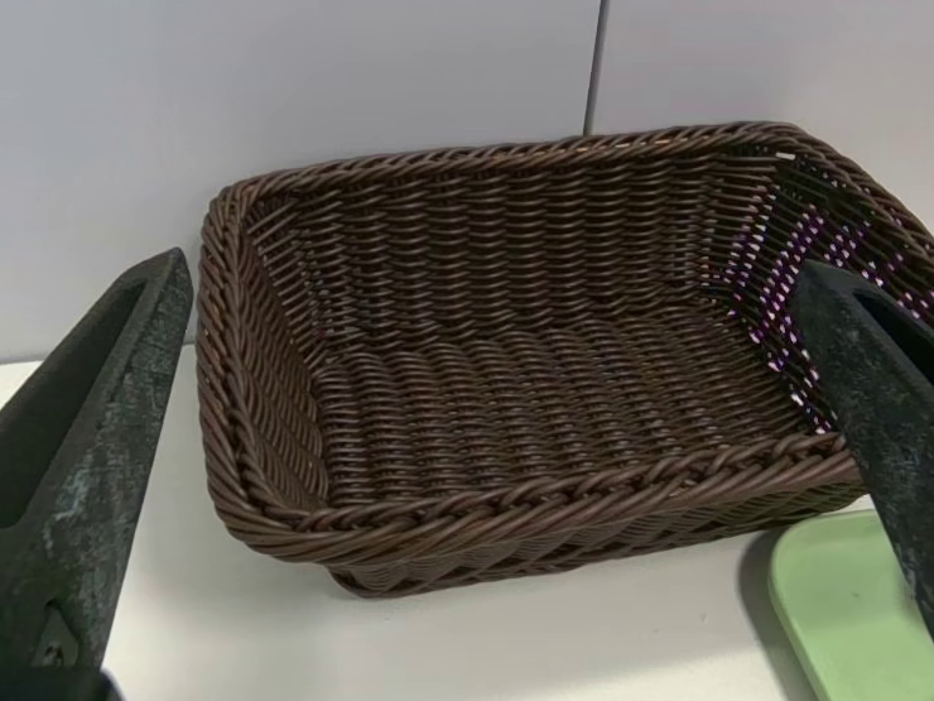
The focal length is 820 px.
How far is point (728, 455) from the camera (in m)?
0.26
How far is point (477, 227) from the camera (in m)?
0.40
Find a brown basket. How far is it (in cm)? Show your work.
Position in the image: (509, 392)
Edge pixels: (589, 138), (648, 551)
Span in the image = sqrt((648 - 589)**2 + (551 - 138)**2) = 417 px
Actual span ~ 18.7 cm
Distance from the camera = focal length * actual span / span in the image = 820 * 18.7 / 417 = 36.8 cm
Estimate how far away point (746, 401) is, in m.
0.39
